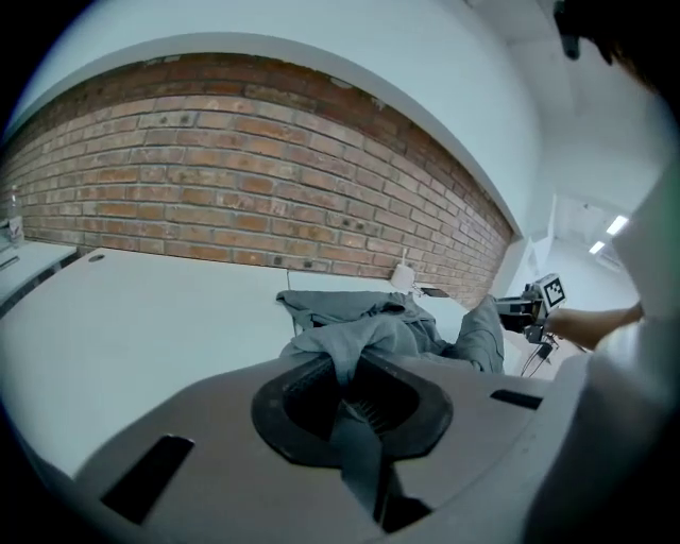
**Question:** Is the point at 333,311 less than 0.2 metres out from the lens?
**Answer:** no

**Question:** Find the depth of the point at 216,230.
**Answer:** 0.418 metres

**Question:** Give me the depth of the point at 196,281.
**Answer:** 0.336 metres

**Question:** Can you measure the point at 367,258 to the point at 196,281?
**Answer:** 0.596 metres

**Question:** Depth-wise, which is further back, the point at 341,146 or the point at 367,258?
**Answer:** the point at 367,258

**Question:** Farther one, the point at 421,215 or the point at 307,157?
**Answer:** the point at 421,215

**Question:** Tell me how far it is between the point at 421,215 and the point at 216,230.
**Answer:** 0.814 metres

